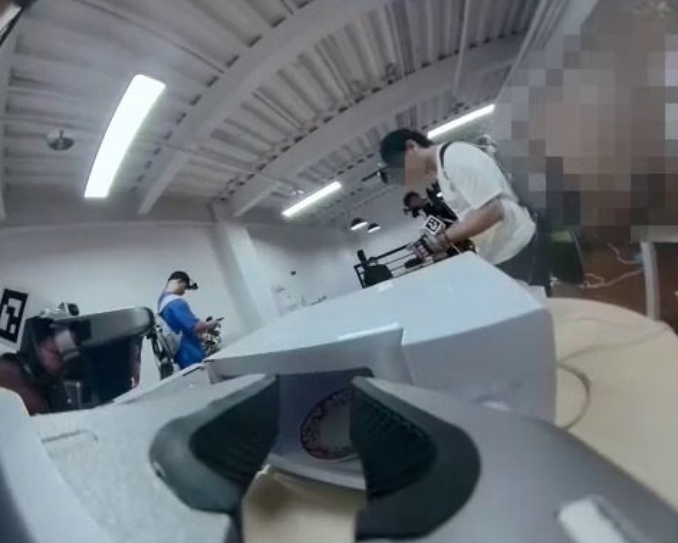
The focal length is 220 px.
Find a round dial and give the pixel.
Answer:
(332, 427)

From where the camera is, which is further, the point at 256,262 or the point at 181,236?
the point at 256,262

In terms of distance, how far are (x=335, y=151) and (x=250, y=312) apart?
308.9cm

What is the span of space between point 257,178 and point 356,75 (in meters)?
2.026

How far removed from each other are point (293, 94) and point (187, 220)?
2.261m

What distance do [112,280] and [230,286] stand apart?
5.592ft

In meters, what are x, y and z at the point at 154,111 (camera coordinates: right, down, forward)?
(-1.576, -1.439, 1.240)

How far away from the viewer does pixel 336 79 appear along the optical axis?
1916 millimetres

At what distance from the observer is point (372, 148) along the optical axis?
3.881m

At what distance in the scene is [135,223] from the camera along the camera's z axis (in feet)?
6.569

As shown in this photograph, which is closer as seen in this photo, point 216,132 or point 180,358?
point 180,358

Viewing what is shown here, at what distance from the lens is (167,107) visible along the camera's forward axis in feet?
4.217

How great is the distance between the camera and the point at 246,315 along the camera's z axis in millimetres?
3276

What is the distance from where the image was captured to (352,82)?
204.5cm

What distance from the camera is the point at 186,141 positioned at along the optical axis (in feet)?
5.007

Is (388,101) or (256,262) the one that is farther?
(256,262)

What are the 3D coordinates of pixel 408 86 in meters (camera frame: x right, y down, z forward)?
(0.918, -2.269, 2.183)

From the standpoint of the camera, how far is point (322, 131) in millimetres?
2640
